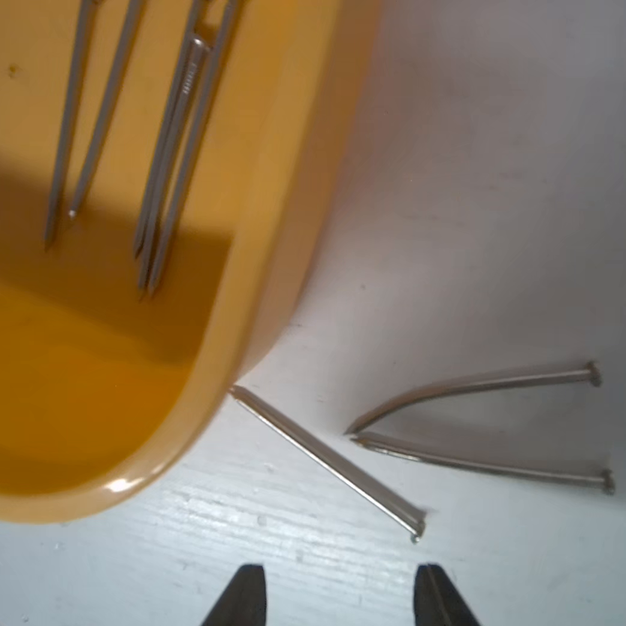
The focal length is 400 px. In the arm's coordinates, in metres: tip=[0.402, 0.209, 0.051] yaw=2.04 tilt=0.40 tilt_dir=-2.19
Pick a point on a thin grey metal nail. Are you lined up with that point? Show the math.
Thin grey metal nail: pixel (390, 502)
Where the gripper would land: (361, 505)
Error right in the picture ≈ 0.009 m
Error up in the picture ≈ 0.002 m
Picture right, in the arm's axes = (cos(yaw), sin(yaw)) = (cos(2.04), sin(2.04)) = (-0.452, 0.892)
Picture up, in the arm's axes = (-sin(yaw), cos(yaw)) = (-0.892, -0.452)
Move = error right · picture right + error up · picture up = 0.009 · (-0.452, 0.892) + 0.002 · (-0.892, -0.452) = (-0.006, 0.007) m
Target = tip + move = (0.402, 0.209) + (-0.006, 0.007) = (0.396, 0.216) m
Distance to move = √((-0.006)² + 0.007²) = 0.009 m
Lined up (within 0.02 m)? 0.009 < 0.02, so yes
